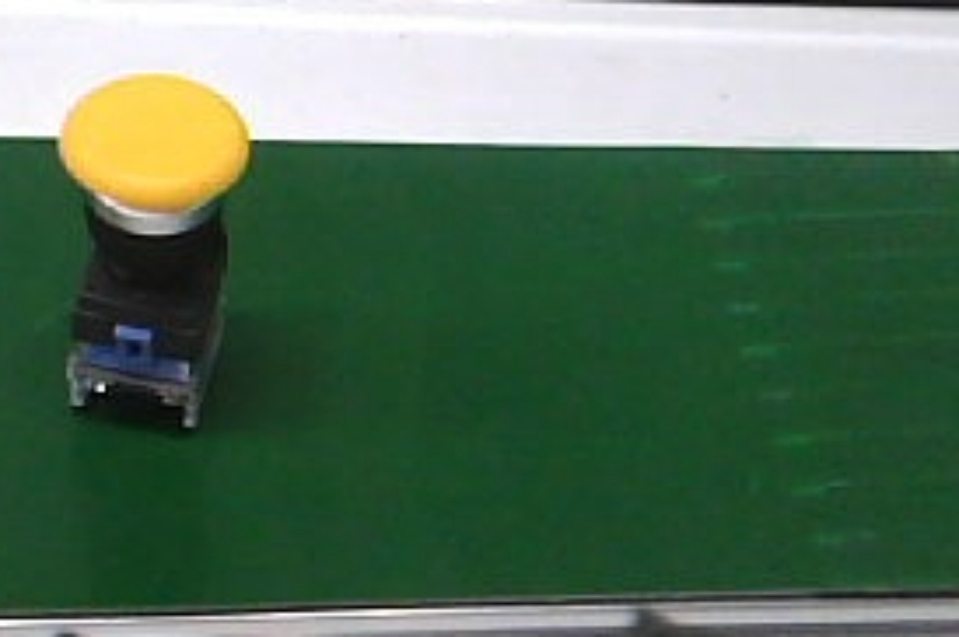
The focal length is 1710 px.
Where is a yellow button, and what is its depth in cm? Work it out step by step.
Location: (152, 141)
Endpoints: (61, 143), (250, 143)
Size in the image = 250 - 61 = 189 px
Actual size ≈ 3.7 cm
Distance = focal length × actual size / size in the image = 1710 × 3.7 / 189 = 33.5 cm
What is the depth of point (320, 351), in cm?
41.2
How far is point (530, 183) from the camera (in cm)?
45.8
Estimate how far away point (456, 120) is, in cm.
58.0
